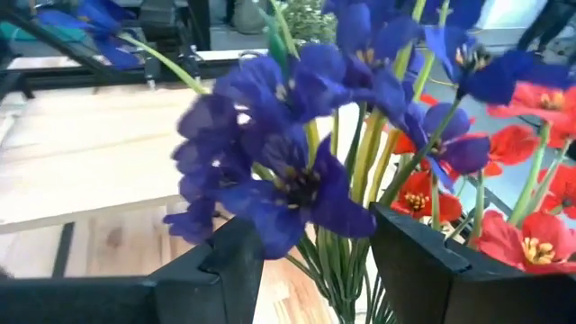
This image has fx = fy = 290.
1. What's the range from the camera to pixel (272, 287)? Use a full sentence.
The camera is separated from pixel (272, 287) by 35.1 cm.
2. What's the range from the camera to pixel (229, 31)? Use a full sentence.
The camera is separated from pixel (229, 31) by 336.7 cm.
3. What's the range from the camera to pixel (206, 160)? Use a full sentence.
The camera is separated from pixel (206, 160) by 8.6 cm.
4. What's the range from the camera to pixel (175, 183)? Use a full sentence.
The camera is separated from pixel (175, 183) by 25.9 cm.
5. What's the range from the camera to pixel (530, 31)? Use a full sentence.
The camera is separated from pixel (530, 31) by 292.6 cm.
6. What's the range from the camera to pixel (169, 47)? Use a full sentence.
The camera is separated from pixel (169, 47) by 67.9 cm.
